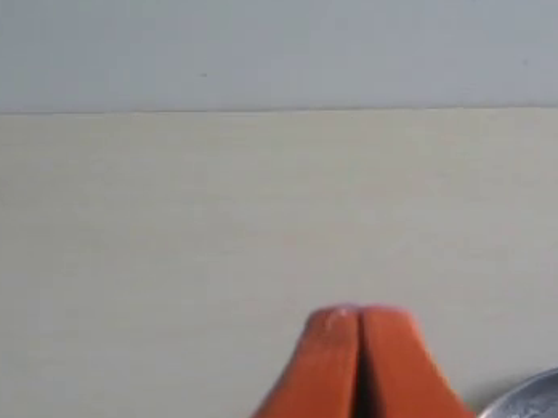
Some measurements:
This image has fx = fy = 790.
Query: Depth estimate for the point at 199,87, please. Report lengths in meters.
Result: Seen from the camera, the point at 199,87 lies at a depth of 0.608 m.
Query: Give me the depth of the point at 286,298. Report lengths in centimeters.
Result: The camera sees the point at 286,298 at a depth of 49.4 cm.
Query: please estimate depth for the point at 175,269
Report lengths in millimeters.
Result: The camera is separated from the point at 175,269 by 512 mm.
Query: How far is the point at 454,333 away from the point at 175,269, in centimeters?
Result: The distance from the point at 454,333 to the point at 175,269 is 17.9 cm.
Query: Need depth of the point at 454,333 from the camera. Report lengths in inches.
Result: The camera sees the point at 454,333 at a depth of 18.6 in.
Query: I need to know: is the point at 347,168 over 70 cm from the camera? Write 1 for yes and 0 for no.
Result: 0
